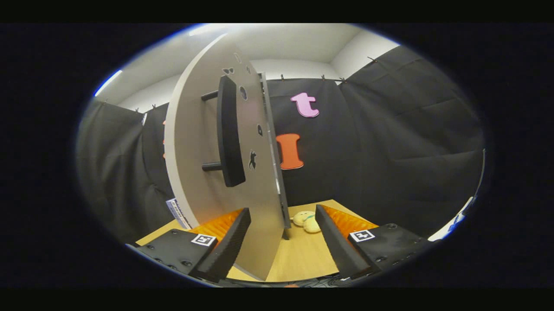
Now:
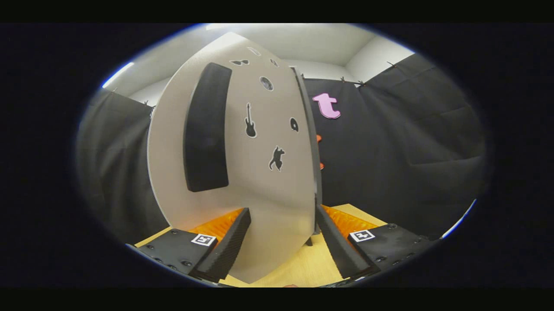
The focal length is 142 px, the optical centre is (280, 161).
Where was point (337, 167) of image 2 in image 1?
[317, 164]
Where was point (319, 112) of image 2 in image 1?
[297, 111]
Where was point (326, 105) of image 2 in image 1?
[304, 104]
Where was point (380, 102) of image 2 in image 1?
[361, 98]
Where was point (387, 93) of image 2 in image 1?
[368, 88]
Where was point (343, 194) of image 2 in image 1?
[323, 190]
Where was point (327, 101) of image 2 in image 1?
[306, 100]
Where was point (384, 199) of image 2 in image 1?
[368, 194]
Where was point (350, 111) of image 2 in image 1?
[329, 109]
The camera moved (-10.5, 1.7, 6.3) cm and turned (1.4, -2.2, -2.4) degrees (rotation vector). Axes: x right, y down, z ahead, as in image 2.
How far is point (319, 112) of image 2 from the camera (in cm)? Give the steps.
Same point in image 1: (297, 111)
Lens distortion: too large to triangulate
Depth by eye ≈ 101.5 cm
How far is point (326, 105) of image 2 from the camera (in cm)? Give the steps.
Same point in image 1: (304, 104)
Lens distortion: too large to triangulate
Depth by eye ≈ 101.2 cm
